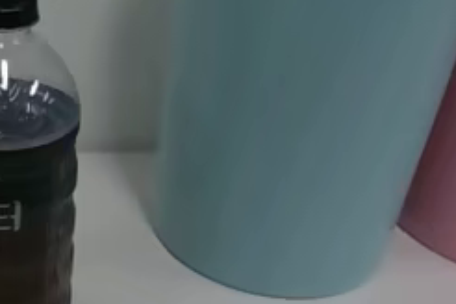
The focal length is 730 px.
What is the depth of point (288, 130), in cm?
36.0
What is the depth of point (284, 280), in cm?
40.6
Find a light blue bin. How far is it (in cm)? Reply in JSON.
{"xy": [317, 26], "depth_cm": 33.0}
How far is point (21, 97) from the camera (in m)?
0.29
